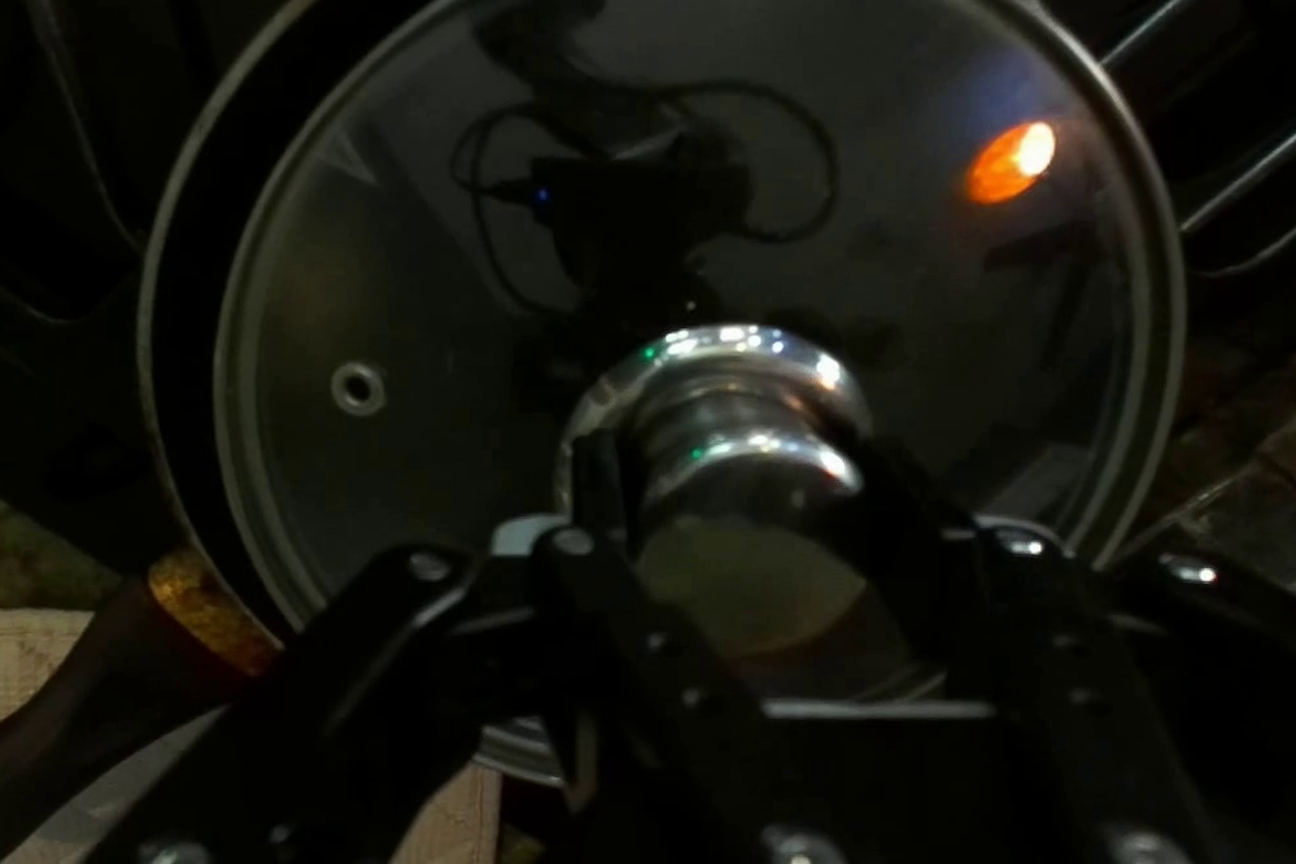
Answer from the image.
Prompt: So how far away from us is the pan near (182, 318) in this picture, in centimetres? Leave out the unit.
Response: 17.9

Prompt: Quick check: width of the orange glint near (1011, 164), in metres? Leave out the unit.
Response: 0.012

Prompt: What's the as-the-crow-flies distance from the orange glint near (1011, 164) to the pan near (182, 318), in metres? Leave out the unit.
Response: 0.158

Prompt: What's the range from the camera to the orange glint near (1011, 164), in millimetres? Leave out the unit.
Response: 177

